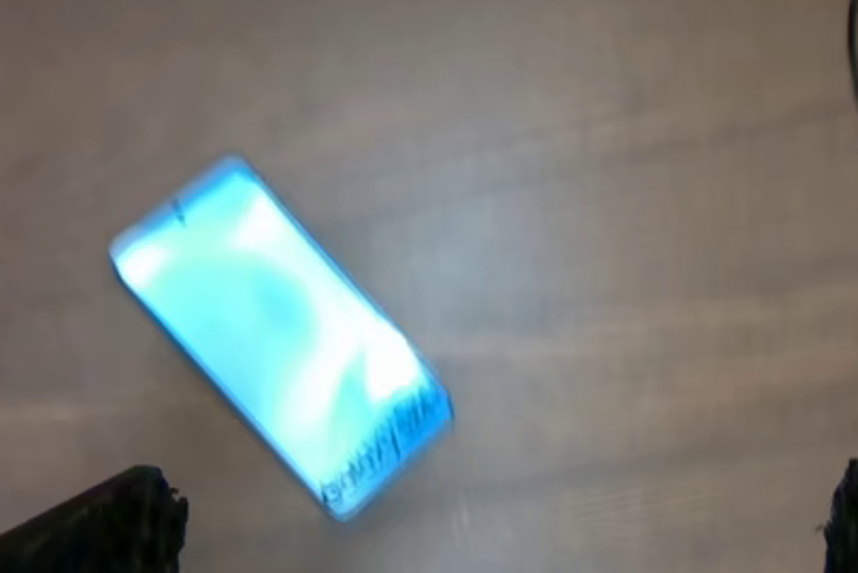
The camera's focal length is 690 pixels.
[request] Which direction and how far sideways to align the fingertips with the slim blue phone at (294, 344)? Answer in cm. Round it.
[reply] left 10
[request] Approach-axis distance from fingertips to the slim blue phone at (294, 344), please. Answer in cm. Round it. Number only.
[reply] 20
